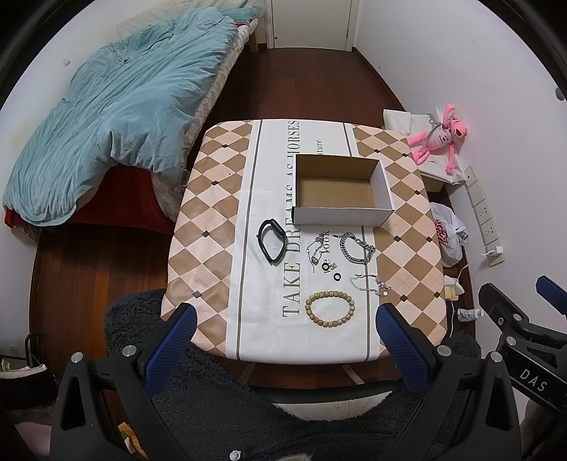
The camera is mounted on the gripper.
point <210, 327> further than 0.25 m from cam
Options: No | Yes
Yes
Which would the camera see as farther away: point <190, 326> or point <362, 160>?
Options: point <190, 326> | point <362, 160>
point <362, 160>
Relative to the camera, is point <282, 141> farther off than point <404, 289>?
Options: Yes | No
Yes
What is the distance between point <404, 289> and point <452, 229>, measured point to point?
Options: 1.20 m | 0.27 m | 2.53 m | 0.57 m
0.57 m
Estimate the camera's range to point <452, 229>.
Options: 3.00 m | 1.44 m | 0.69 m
0.69 m
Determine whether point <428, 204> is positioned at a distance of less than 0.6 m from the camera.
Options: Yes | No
Yes
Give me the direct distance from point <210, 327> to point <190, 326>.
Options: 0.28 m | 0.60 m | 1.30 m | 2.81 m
0.28 m
